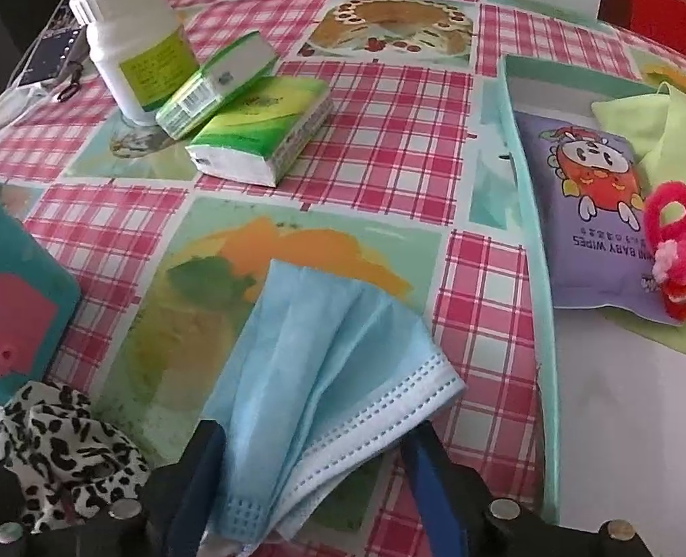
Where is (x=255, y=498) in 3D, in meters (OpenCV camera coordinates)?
(-0.021, 0.055, 0.091)

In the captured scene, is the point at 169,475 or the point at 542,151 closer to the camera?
the point at 169,475

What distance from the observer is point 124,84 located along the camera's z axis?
19.8cm

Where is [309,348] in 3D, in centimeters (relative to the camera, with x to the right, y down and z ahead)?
(-0.9, 1.9, 10.9)

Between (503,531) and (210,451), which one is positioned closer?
(503,531)

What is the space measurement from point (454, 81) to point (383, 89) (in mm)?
43

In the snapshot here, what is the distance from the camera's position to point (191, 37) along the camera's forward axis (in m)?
0.294

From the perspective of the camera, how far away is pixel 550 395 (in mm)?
95

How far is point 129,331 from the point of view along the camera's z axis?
154mm

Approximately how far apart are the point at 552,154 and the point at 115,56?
221 mm

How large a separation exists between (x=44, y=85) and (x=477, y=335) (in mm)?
442

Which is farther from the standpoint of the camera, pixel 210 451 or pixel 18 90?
pixel 18 90

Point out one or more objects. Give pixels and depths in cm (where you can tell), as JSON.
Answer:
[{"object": "white pill bottle", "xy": [137, 42], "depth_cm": 17.9}, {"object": "pale tray", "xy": [532, 223], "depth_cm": 12.9}, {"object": "light blue face mask", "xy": [323, 358], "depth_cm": 10.8}, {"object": "small green box", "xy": [215, 82], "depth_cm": 16.9}, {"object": "red scrunchie", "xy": [674, 237]}, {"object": "wipes pack", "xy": [593, 203], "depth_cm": 13.6}]

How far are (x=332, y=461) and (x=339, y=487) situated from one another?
2.7cm

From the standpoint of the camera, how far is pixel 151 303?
0.521 feet

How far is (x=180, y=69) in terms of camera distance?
0.688 ft

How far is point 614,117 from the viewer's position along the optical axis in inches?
6.54

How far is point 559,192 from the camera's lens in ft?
0.449
